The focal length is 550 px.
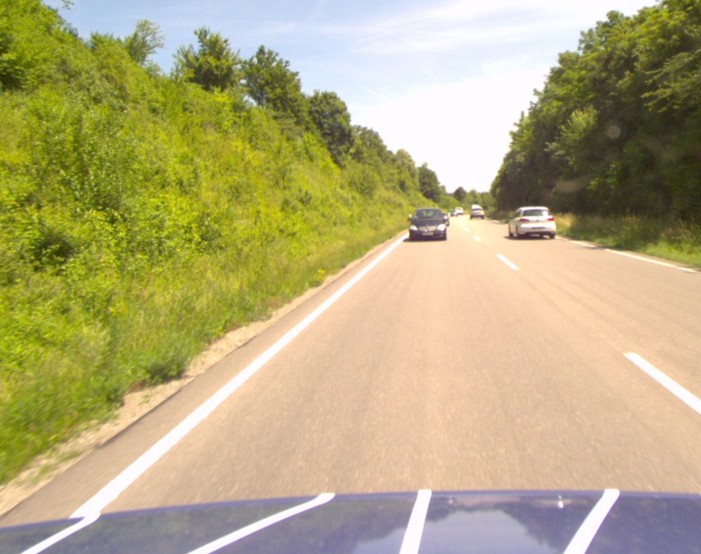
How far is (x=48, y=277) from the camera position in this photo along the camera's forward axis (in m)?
11.2

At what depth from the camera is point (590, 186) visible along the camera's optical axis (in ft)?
120

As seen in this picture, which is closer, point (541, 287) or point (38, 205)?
point (541, 287)

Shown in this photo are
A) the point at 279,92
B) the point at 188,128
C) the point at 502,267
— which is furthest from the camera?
the point at 279,92

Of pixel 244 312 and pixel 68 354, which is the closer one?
pixel 68 354

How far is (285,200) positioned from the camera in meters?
34.4

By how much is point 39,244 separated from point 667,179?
25.4m

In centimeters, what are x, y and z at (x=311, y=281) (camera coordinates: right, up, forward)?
(-78, -6, 1324)

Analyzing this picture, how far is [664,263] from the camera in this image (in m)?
14.1

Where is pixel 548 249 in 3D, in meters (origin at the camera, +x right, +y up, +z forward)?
(7.28, 0.97, 19.18)

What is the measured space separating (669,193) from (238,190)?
20.4m

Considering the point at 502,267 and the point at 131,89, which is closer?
the point at 502,267

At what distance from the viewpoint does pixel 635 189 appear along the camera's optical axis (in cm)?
2915

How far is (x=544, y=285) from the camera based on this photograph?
11009 mm

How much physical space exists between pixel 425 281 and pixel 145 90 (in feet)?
88.4

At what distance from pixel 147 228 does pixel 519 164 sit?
63.7 meters

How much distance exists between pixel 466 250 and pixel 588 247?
468cm

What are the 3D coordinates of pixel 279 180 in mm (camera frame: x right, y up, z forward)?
(-4308, 6383, 36664)

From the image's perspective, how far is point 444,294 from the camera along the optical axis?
10507mm

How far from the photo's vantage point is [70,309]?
9.61 meters

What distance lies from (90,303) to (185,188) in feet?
35.3

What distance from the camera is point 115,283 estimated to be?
11390 mm

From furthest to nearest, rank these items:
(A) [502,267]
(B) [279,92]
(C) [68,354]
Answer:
(B) [279,92]
(A) [502,267]
(C) [68,354]
